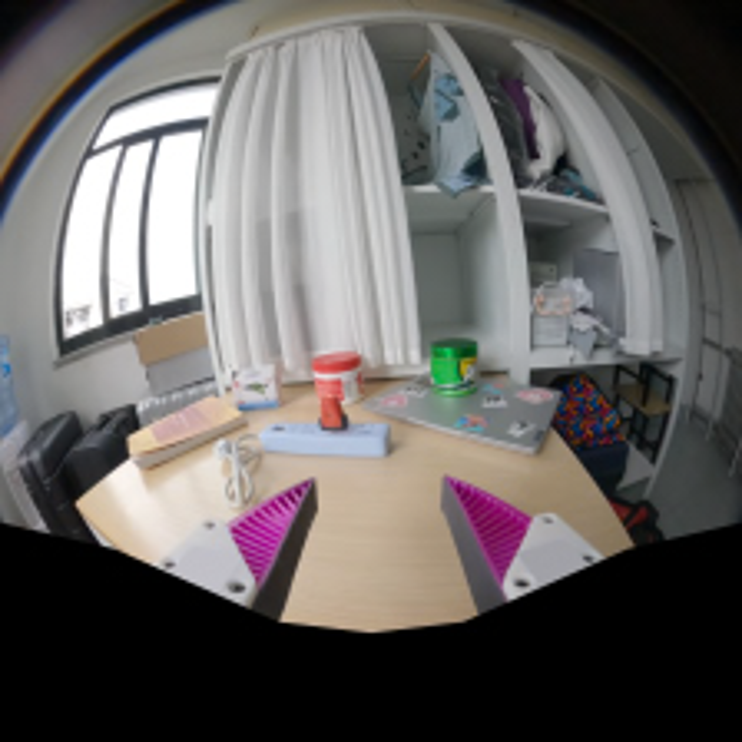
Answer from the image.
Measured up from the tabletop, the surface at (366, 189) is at 0.437 metres.
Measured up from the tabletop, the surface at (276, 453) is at 0.000 metres.
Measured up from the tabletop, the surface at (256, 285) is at 0.262 metres.
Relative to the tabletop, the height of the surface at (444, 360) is 0.080 metres.
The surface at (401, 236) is 0.320 metres above the tabletop.
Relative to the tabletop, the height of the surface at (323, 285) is 0.237 metres.
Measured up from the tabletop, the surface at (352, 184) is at 0.454 metres.
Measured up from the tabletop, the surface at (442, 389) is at 0.027 metres.
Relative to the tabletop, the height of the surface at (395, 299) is 0.187 metres.
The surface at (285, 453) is 0.000 metres above the tabletop.
